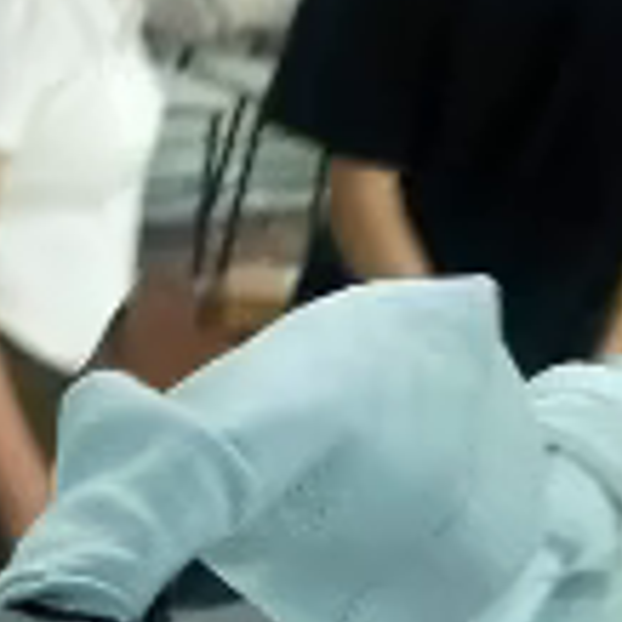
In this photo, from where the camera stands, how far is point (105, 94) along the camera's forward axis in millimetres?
1059

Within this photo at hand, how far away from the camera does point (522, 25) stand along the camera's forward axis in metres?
1.192

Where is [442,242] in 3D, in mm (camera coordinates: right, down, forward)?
(120, -63, 1291)

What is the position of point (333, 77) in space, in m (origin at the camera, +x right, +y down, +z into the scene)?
(0.019, -0.202, 1.208)

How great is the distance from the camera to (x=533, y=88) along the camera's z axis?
1220 millimetres

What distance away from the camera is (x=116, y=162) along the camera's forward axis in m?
1.101

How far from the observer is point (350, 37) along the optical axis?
1197 millimetres

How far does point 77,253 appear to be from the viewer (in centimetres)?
112.7

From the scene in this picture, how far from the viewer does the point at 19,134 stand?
3.304 ft

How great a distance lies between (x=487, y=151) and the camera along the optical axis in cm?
124.2

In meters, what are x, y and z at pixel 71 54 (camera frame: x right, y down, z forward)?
(-0.178, -0.191, 1.016)

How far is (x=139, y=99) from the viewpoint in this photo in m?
1.113
